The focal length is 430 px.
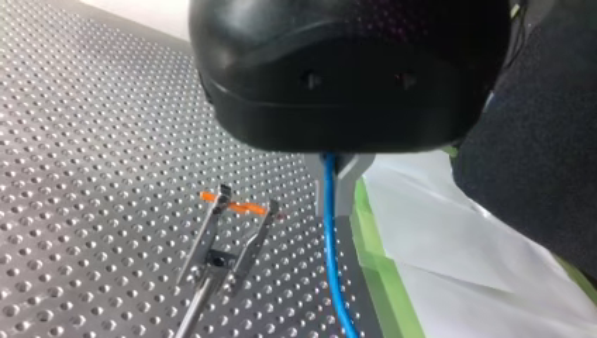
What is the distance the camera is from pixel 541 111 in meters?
0.737

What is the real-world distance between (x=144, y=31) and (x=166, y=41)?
40mm

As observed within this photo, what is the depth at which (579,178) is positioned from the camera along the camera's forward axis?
27.55 inches

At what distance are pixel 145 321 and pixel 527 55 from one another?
0.778 meters

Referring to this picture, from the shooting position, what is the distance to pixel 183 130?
537 mm

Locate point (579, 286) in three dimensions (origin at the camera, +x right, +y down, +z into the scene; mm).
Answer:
(436, 165, 676)

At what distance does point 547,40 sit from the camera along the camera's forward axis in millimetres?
748

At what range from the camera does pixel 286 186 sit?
1.750 feet

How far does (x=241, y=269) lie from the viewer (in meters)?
0.218

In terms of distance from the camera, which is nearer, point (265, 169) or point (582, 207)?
point (265, 169)

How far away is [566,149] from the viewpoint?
2.322ft

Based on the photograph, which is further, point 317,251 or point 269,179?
point 269,179

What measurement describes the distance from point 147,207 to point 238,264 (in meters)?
0.220

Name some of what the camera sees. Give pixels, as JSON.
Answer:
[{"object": "cable", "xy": [328, 238]}]

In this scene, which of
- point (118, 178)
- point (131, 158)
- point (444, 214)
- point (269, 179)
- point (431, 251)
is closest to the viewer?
point (118, 178)

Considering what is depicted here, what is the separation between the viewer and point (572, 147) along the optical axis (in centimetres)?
70.1

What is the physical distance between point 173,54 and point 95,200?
15.64 inches

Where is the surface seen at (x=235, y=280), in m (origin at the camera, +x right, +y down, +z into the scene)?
(-0.035, 0.051, 0.222)
